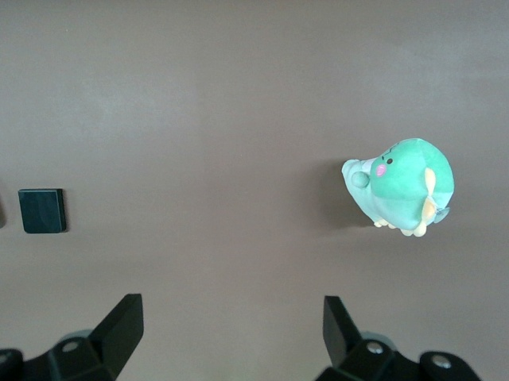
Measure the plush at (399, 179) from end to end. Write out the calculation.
Physical size: about 12.4 cm
Edge pixels: (388, 149), (420, 235)
Size in the image = sqrt((420 - 388)^2 + (235 - 149)^2) = 92 px
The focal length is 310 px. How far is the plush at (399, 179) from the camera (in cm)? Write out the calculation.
Depth = focal length * physical size / size in the image = 310 * 12.4 / 92 = 41.8 cm
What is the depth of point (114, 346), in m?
0.12
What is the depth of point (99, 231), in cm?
59.0
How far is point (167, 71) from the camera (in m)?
0.54
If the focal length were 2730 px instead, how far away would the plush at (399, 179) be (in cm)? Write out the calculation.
Depth = focal length * physical size / size in the image = 2730 * 12.4 / 92 = 368.0 cm
